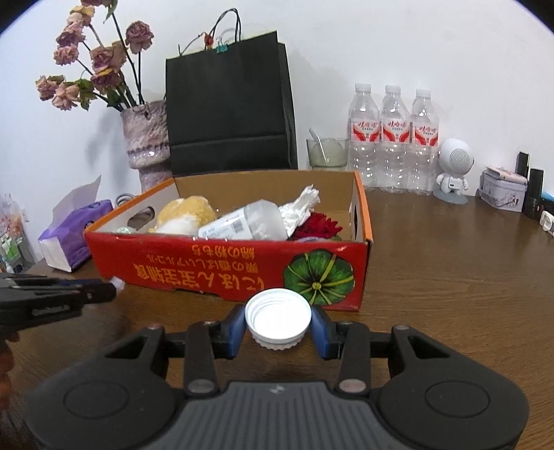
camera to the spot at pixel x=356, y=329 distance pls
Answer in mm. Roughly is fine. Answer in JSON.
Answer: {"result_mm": 91}
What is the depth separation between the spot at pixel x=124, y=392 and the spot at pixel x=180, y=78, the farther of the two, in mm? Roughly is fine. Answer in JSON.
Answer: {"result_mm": 363}
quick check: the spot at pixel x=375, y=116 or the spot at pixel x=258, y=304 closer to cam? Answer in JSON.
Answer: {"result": "spot at pixel x=258, y=304"}
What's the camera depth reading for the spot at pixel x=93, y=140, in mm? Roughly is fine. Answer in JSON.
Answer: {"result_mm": 642}
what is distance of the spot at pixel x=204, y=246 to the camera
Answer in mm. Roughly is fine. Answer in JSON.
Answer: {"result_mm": 213}
